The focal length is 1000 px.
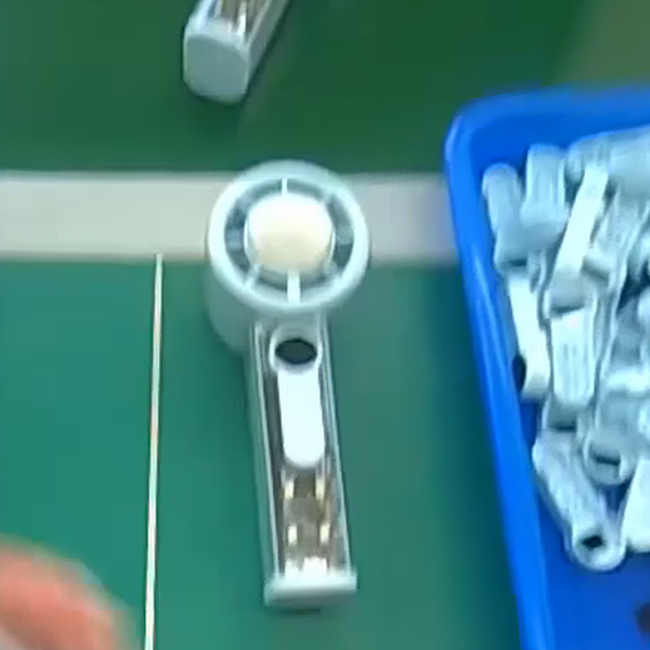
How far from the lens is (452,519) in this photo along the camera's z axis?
41.5cm

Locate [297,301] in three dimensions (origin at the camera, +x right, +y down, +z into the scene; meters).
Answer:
(-0.011, -0.008, 0.361)

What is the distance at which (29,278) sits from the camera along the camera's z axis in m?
0.405

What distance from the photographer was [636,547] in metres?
0.382

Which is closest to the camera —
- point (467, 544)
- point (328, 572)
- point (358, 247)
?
point (328, 572)

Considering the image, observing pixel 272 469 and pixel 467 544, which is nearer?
pixel 272 469

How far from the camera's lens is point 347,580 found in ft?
1.107

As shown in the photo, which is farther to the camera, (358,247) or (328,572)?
(358,247)

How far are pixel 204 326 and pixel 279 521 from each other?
4.29 inches

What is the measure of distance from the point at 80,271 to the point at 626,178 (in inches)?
8.76

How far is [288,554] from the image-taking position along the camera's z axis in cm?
33.8

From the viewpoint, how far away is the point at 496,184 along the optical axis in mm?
444

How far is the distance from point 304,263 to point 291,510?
0.287 ft

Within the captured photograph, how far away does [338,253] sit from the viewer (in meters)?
0.370

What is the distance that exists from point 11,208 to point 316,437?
36.2 centimetres

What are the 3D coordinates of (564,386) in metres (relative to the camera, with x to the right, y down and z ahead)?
(0.089, 0.025, 0.402)

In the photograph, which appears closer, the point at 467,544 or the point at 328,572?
the point at 328,572

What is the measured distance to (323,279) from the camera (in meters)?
0.366

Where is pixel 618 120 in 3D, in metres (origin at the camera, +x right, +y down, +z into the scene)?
(0.118, -0.082, 0.456)

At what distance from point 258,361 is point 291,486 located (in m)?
0.047

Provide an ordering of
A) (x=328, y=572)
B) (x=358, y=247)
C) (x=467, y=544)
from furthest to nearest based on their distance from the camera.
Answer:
(x=467, y=544), (x=358, y=247), (x=328, y=572)

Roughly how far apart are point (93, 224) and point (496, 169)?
0.295 metres

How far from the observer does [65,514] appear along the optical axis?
39.6 cm
